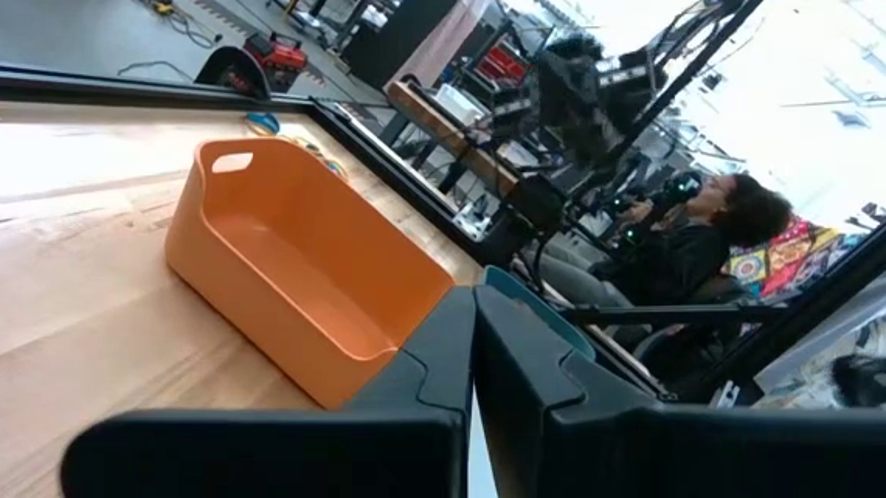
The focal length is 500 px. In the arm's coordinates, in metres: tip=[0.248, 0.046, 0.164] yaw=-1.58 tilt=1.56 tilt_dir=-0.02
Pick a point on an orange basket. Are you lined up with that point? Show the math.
Orange basket: at (304, 266)
Spot straight below the gripper: below the image
Gap right in the image ≈ -0.015 m
Gap up in the image ≈ 0.295 m
Image right, in the arm's axes = (cos(yaw), sin(yaw)) = (cos(-1.58), sin(-1.58)) = (-0.009, -1.000)
Image up, in the arm's axes = (-sin(yaw), cos(yaw)) = (1.000, -0.009)
Move = gap right · image right + gap up · image up = -0.015 · (-0.009, -1.000) + 0.295 · (1.000, -0.009) = (0.295, 0.012) m
Target = tip + move = (0.248, 0.046) + (0.295, 0.012) = (0.543, 0.058) m
Distance to move = √(0.295² + 0.012²) = 0.295 m
Lined up (within 0.02 m)? 0.295 ≥ 0.02, so no
